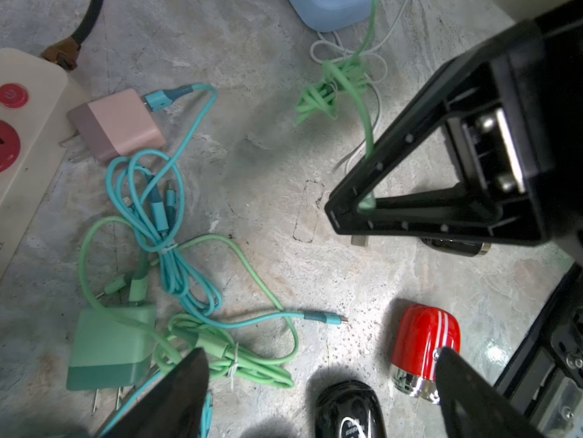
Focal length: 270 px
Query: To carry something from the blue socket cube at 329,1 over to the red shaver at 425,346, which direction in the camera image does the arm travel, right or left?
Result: right
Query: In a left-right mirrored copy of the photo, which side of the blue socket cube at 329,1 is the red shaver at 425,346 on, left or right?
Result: left
